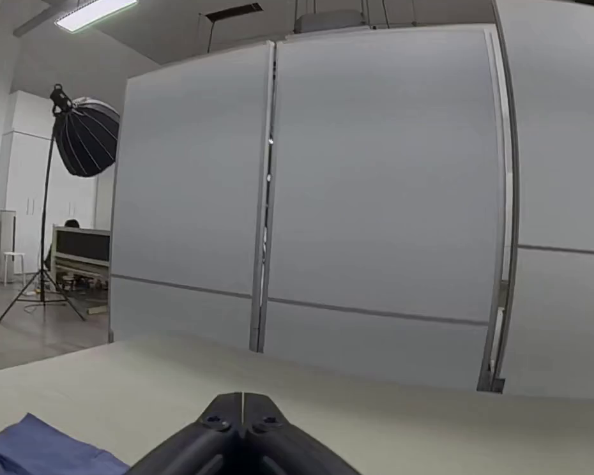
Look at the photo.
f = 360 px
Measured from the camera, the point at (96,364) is 0.9 m away.
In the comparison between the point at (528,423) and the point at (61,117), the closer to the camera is the point at (528,423).
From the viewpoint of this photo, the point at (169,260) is 1.8 m away.
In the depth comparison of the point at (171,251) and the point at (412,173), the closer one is the point at (412,173).
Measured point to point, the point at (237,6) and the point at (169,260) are 6.7 m apart.
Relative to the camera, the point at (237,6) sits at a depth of 6.4 m.
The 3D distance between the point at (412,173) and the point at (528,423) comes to 1.0 m.
